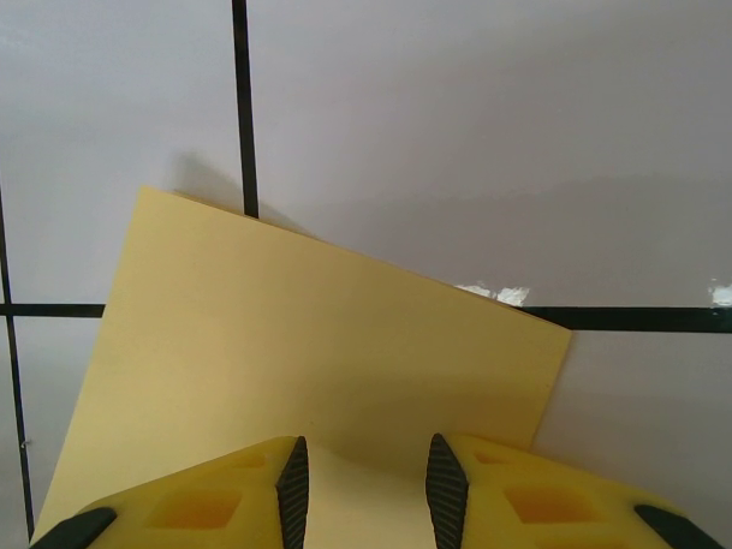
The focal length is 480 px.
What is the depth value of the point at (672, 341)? The depth is 7.6cm.
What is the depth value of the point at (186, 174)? The depth is 11.6cm.
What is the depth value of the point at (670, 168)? The depth is 7.4cm.
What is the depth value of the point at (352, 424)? The depth is 10.1cm.
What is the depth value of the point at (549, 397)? The depth is 8.4cm.
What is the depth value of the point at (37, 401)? The depth is 14.8cm.
